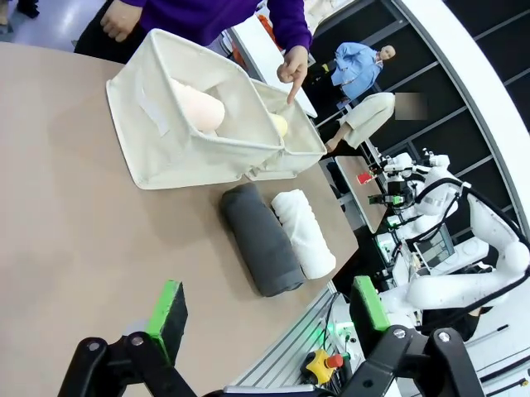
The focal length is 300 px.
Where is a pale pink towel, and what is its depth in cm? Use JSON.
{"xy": [199, 106], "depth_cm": 52.5}
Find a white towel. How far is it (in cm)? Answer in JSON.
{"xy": [305, 231], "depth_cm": 65.9}
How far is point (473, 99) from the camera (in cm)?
317.2
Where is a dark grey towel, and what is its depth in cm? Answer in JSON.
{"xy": [259, 240], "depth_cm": 50.9}
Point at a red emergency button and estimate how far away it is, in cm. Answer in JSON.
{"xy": [318, 361], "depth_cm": 73.6}
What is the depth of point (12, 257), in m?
0.227
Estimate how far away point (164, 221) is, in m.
0.431
